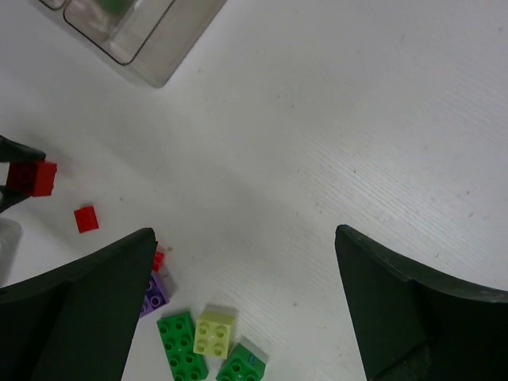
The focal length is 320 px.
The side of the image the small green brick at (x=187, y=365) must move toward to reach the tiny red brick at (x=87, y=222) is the left.
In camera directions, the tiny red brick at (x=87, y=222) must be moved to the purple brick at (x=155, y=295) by 7.7 centimeters to the right, 6.4 centimeters down and 2.6 centimeters back.
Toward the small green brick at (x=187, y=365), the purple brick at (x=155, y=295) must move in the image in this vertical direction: down.
